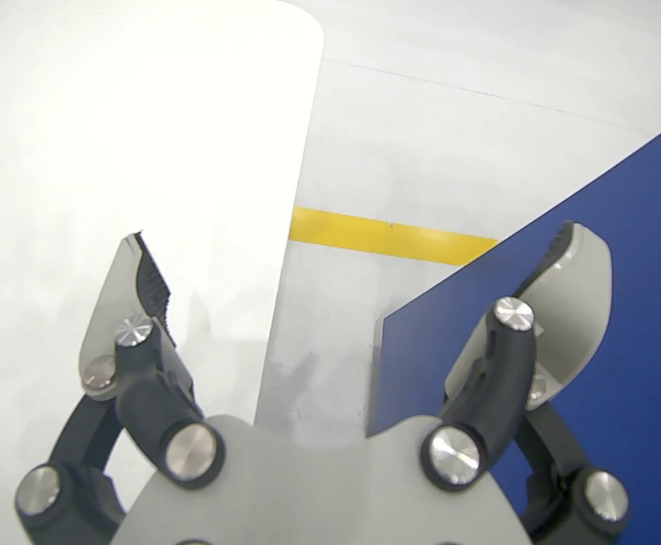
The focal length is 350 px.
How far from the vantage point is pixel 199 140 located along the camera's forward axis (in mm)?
251

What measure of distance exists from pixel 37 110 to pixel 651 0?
121.25 inches

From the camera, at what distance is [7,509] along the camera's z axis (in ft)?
0.56

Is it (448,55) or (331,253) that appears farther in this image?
(448,55)

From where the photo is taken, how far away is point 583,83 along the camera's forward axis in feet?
4.27

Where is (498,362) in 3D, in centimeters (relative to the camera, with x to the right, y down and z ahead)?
(3.6, 2.0, 7.7)

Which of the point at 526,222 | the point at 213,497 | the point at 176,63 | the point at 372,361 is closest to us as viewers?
the point at 213,497

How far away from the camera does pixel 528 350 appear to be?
0.257 feet

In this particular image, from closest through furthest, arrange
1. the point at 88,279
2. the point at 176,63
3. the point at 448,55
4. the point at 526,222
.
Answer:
the point at 88,279 → the point at 176,63 → the point at 526,222 → the point at 448,55

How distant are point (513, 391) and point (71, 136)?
299 mm

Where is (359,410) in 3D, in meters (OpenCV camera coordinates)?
(0.066, 0.305, 0.823)

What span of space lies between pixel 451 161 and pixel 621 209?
3.008 ft

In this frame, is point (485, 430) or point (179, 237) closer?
point (485, 430)

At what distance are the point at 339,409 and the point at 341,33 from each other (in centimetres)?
124.2

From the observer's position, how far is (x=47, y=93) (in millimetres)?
244

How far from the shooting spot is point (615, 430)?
195 millimetres

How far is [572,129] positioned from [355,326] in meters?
1.13

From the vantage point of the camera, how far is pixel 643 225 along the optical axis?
20.4 cm

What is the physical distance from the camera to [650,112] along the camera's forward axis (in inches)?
51.89

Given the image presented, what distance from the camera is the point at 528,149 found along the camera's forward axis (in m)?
1.13

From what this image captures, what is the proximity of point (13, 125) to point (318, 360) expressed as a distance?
0.71 m

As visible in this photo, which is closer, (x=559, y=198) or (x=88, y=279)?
(x=88, y=279)

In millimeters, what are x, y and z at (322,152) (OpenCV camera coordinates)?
(-24, -352, 1013)
